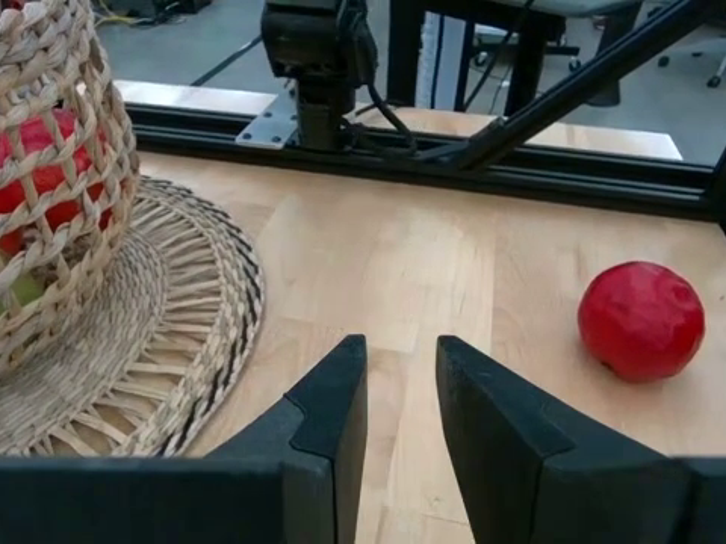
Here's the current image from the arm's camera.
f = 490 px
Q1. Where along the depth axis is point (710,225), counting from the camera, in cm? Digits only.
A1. 41.3

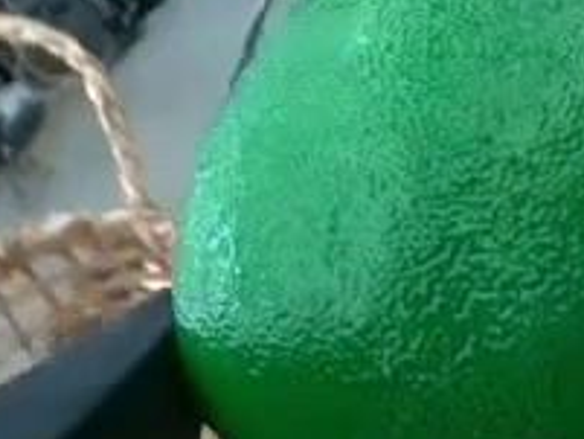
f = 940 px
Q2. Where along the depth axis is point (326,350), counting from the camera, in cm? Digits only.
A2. 8.2

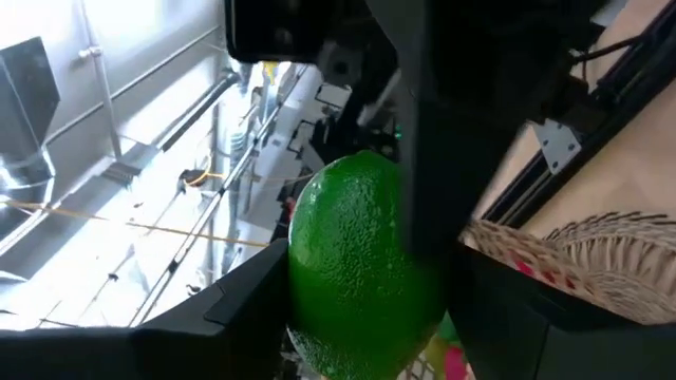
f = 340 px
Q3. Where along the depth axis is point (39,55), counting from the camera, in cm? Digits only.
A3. 211.2

